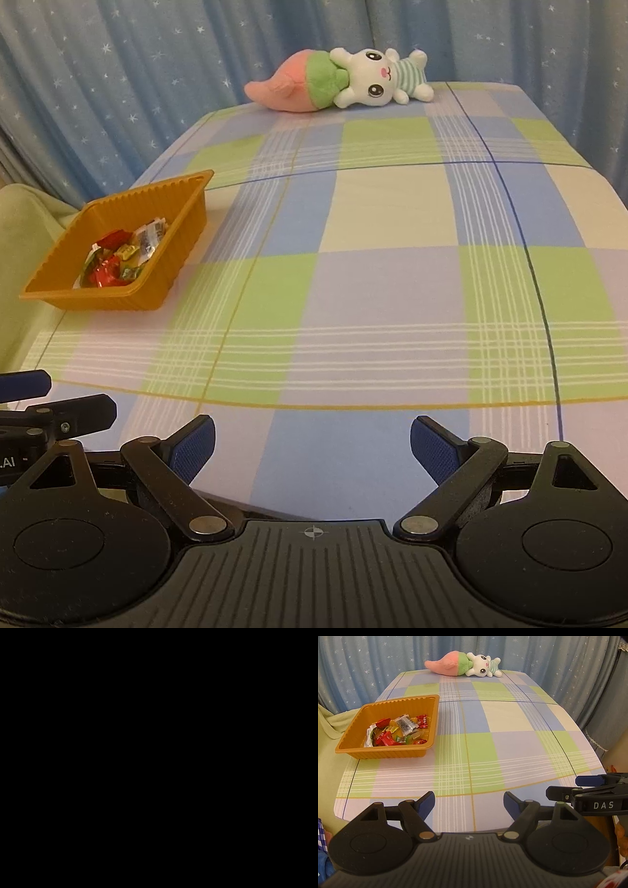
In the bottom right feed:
Estimate the distance from the camera to pixel [523, 793]. Give it in centimeters. Answer in a sentence. From where the picture was taken, pixel [523, 793] is about 28.8 centimeters away.
Is the table at [511, 744] nearer the camera than pixel [425, 854] is? Yes or no? No
Straight-line distance, the table at [511, 744] to pixel [576, 735]? Give it in centimeters. Answer in a sentence. The direct distance between the table at [511, 744] and pixel [576, 735] works out to 29.0 centimeters.
So how far away from us is pixel [514, 745] in this picture? Give it in centimeters. Tell me briefly. The range from the camera to pixel [514, 745] is 37.1 centimeters.
If I drew a straight line from pixel [574, 752] to pixel [523, 793], how long would it be? Give it in centimeters. Answer in a sentence. The vector from pixel [574, 752] to pixel [523, 793] has a length of 25.0 centimeters.
